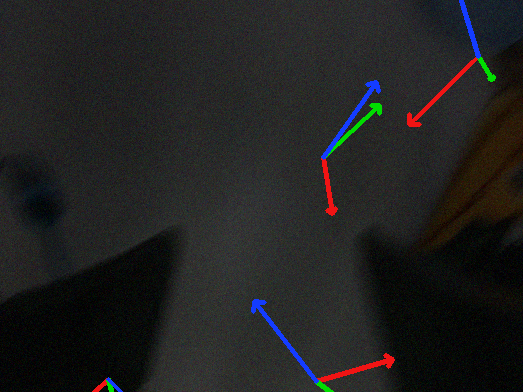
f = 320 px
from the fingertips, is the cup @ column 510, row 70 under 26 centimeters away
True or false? false
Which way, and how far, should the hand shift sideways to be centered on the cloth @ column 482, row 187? right: 28.3 centimeters
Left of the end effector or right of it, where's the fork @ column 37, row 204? left
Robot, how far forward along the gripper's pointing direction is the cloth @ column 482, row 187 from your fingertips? ~19.8 centimeters
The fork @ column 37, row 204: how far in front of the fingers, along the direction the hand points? ~6.1 centimeters
